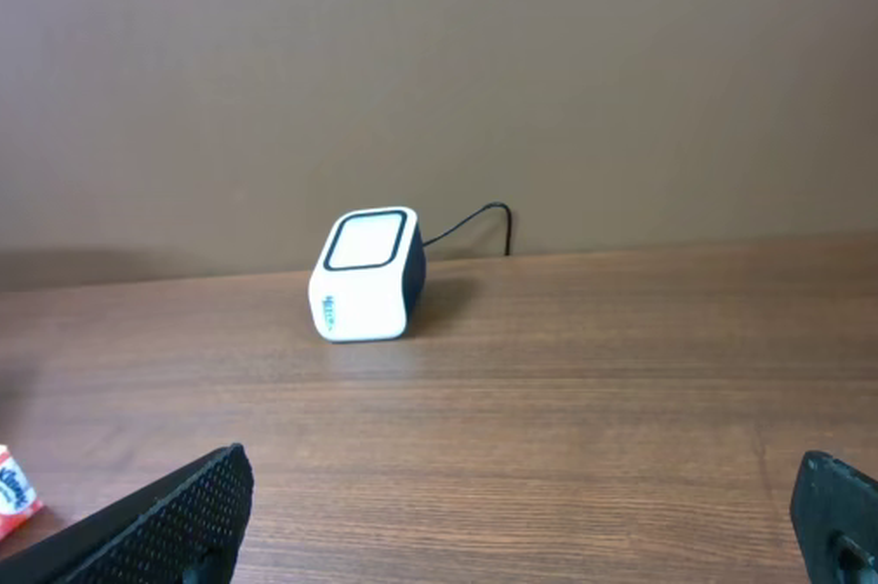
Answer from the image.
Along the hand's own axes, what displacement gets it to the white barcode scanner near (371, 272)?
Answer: left by 137mm, down by 140mm, forward by 384mm
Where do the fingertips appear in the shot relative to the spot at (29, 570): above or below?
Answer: above
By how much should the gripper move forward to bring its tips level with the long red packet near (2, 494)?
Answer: 184mm
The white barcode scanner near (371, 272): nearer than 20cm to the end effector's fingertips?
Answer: no
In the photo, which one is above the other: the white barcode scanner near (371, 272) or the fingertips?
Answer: the white barcode scanner near (371, 272)
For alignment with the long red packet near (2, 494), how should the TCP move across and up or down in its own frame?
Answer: left by 323mm, down by 200mm
